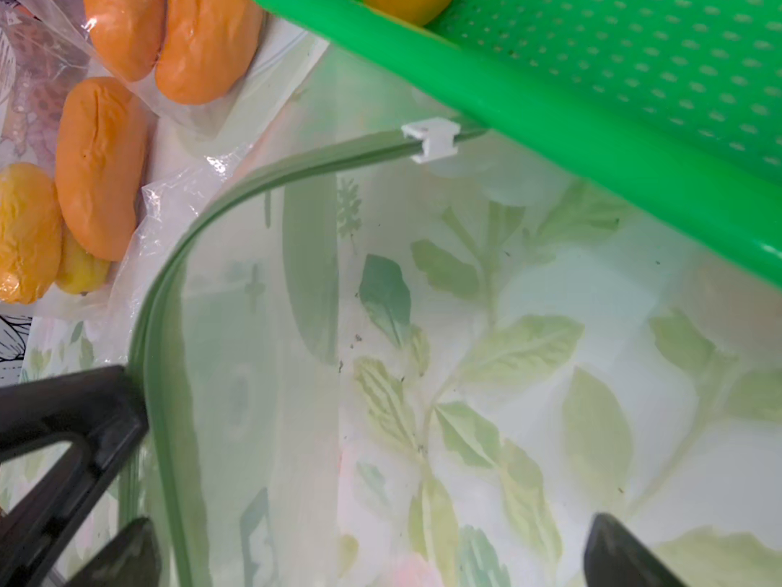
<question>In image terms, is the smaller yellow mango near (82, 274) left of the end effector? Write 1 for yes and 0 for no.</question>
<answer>1</answer>
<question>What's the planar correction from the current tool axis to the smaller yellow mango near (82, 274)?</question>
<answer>Left 25.5 cm, down 11.2 cm.</answer>
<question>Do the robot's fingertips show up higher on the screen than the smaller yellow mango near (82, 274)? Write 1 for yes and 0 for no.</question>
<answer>0.</answer>
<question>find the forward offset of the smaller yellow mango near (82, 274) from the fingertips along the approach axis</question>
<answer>Approximately 31.1 cm.</answer>
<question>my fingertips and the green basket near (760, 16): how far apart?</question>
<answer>About 21.3 cm.</answer>
